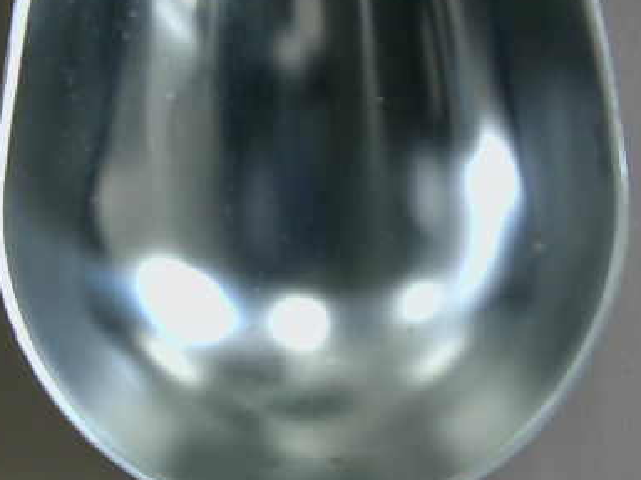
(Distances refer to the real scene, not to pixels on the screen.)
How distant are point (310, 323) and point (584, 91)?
65 millimetres

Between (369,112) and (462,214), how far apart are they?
2.5 cm

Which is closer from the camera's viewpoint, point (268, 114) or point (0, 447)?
point (268, 114)

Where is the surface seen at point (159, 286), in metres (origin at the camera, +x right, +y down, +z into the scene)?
(-0.028, 0.008, 0.132)

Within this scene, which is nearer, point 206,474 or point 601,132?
point 206,474

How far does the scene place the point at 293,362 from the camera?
0.135 meters

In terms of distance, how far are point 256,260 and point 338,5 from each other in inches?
1.85

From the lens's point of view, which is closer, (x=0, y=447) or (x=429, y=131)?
(x=429, y=131)

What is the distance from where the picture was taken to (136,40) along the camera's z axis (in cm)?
12.9

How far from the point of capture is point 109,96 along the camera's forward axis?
0.422 ft

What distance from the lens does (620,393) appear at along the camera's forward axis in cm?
16.2

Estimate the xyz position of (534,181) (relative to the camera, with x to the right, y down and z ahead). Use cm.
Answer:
(3.8, -1.1, 14.2)

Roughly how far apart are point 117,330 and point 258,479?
3.4 centimetres

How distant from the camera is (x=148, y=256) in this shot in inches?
5.17

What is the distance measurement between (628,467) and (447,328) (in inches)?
2.27

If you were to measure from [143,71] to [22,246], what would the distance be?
3.6cm

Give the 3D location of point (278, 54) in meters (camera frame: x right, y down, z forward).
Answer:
(-0.007, -0.033, 0.136)

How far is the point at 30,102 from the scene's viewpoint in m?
0.122

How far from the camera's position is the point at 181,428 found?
0.125 m

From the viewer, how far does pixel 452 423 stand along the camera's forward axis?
0.435 feet

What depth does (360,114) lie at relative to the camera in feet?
0.452
